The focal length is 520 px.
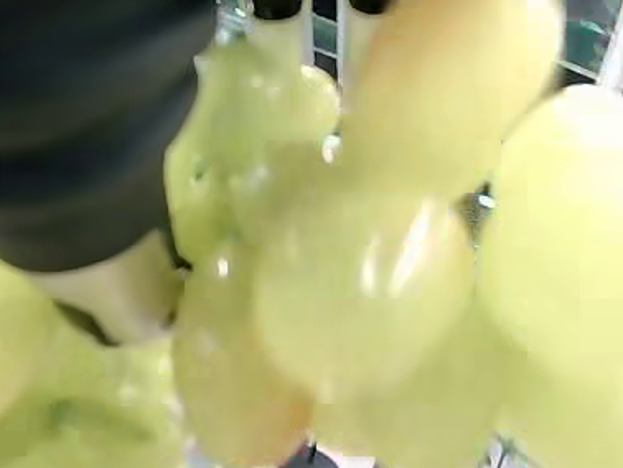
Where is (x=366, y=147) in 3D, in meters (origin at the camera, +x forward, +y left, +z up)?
(0.081, -0.008, 0.013)

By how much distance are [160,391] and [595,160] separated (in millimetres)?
91

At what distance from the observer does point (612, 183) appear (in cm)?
7.4

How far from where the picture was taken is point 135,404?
107 mm

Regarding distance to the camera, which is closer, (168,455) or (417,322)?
(417,322)

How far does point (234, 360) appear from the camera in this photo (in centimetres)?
8.9

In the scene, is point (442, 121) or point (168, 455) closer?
point (442, 121)

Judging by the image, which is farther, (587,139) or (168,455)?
(168,455)

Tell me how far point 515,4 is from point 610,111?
2.2 cm

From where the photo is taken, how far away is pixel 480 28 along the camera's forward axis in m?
0.08

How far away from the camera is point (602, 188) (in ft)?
0.24

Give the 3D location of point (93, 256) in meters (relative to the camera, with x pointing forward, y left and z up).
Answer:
(0.073, 0.031, -0.003)

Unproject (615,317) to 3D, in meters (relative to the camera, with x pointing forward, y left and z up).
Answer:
(0.074, -0.042, -0.012)

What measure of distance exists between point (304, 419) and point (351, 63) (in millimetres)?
76

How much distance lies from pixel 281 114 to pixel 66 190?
65 mm

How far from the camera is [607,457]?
7.8cm

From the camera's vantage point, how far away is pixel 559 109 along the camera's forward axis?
81 millimetres

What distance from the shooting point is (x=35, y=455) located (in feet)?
0.32

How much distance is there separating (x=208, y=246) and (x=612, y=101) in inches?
2.95

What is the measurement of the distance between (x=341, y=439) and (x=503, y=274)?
0.04 m

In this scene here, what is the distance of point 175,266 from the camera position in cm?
9.0
